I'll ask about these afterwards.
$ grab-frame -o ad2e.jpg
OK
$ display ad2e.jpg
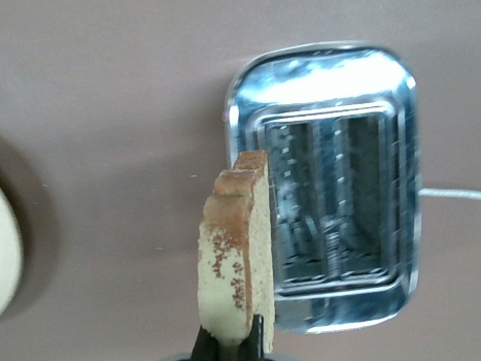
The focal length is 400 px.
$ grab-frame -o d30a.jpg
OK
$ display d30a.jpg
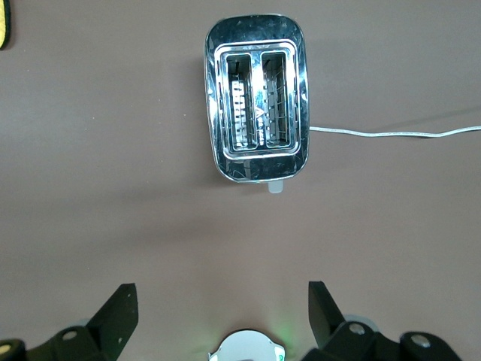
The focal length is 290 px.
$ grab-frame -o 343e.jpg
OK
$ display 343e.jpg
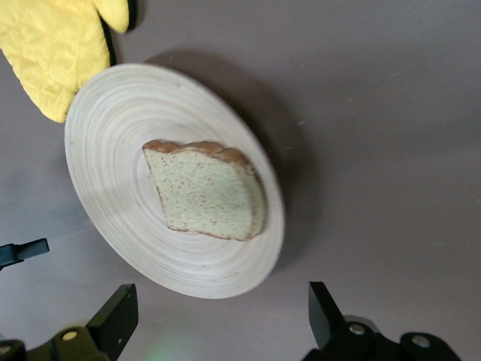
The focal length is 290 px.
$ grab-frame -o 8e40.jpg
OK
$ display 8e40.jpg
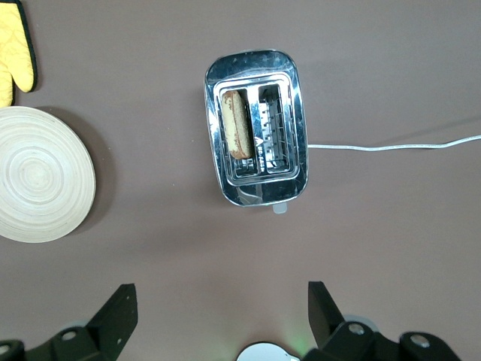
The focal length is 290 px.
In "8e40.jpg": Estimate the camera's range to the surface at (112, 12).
Depth: 61.1 cm.
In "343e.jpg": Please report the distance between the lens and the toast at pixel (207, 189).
The toast at pixel (207, 189) sits about 31.5 cm away.
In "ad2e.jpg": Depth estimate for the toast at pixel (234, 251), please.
12.9 cm.
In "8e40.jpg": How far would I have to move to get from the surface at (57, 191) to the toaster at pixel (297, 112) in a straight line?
About 56.3 cm.
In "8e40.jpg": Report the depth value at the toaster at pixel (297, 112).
The toaster at pixel (297, 112) sits about 46.4 cm away.
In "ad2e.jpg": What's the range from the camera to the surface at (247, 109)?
I'd say 31.5 cm.
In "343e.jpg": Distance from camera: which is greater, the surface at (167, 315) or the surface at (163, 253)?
The surface at (167, 315) sits farther back.
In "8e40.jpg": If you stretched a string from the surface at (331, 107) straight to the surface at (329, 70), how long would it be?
About 7.8 cm.
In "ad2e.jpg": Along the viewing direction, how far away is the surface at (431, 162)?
Roughly 50.0 cm.
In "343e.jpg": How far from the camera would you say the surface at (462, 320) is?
That's 29.4 cm.
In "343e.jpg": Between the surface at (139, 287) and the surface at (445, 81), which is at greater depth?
The surface at (139, 287) is deeper.
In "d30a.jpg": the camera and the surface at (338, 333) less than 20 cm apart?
yes
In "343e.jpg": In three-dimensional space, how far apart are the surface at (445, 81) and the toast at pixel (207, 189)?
It comes to 23.0 cm.
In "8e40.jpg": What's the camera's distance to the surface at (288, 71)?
45.2 cm or so.
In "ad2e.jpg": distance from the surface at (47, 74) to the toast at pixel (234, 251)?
Roughly 45.2 cm.
